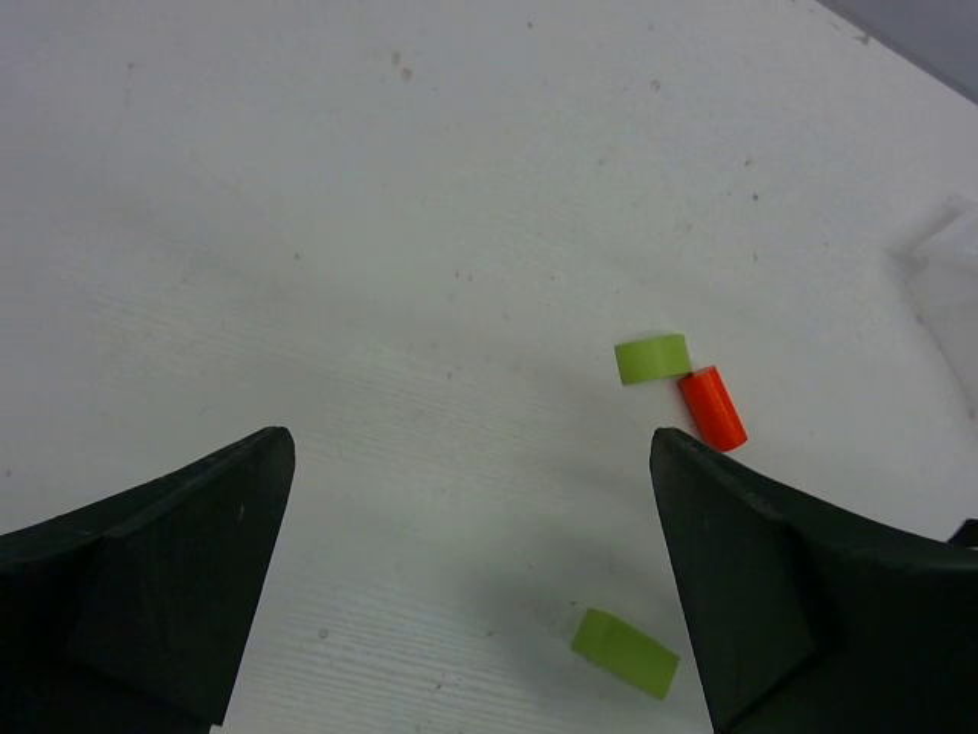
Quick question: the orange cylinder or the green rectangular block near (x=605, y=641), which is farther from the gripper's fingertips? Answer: The orange cylinder.
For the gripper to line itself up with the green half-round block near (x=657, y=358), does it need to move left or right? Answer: Right.
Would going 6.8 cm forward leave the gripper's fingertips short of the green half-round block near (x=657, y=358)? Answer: Yes.
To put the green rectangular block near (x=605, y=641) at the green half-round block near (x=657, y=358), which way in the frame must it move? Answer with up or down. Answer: Up.
